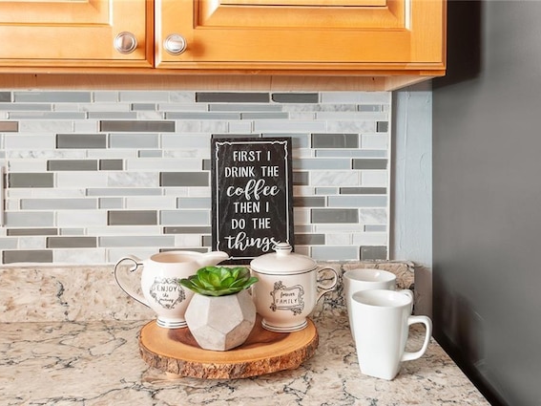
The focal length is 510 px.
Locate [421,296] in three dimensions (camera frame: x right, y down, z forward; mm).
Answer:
(361, 224, 1243)

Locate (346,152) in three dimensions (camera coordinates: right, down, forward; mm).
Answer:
(178, -118, 1205)

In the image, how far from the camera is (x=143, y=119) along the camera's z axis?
117 cm

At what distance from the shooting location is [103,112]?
1.16 meters

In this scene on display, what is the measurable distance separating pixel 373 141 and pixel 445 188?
0.19 meters

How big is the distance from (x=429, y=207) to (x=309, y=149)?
32cm

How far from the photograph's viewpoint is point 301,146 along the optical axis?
120 centimetres

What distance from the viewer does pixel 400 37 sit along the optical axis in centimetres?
87

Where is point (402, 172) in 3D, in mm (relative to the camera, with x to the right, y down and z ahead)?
(311, -72, 1225)

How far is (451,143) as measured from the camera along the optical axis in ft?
3.60

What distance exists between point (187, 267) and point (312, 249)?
0.36 m

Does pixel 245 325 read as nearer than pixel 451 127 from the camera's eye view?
Yes

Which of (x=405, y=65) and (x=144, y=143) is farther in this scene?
(x=144, y=143)

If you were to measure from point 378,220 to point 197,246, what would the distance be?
431 millimetres

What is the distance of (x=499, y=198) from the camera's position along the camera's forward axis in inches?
34.7

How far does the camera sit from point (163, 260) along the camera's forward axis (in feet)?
3.36

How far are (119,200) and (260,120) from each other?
37 centimetres

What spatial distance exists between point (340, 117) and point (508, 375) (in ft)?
2.08

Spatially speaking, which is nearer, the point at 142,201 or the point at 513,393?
the point at 513,393

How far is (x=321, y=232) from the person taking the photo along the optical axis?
121cm

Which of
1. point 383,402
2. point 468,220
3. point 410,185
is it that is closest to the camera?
point 383,402

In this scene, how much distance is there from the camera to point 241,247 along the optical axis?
1180mm

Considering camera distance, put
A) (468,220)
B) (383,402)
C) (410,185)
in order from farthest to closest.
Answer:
1. (410,185)
2. (468,220)
3. (383,402)
